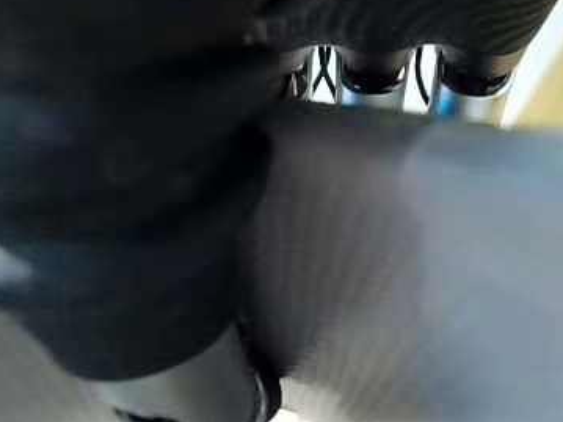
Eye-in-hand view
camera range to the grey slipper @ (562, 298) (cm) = 6.1
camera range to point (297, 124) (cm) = 7.2
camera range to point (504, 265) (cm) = 6.3
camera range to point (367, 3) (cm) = 6.7
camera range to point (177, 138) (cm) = 5.5
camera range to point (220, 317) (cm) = 7.2
